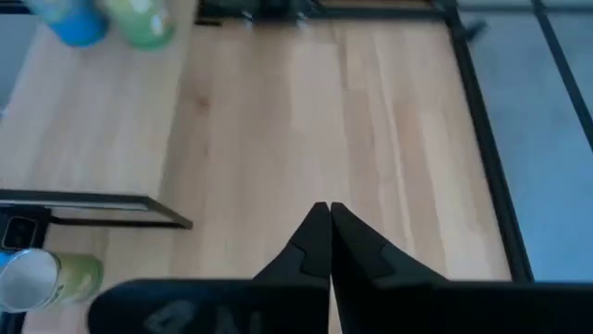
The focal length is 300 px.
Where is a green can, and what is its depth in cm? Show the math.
Location: (143, 19)
Edges: (117, 24), (173, 24)
Size in the image = 173 - 117 = 56 px
Real size ≈ 6.5 cm
Depth = focal length * real size / size in the image = 300 * 6.5 / 56 = 34.8 cm
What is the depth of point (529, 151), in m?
1.47
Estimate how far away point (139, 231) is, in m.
0.46
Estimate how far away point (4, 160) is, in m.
0.33
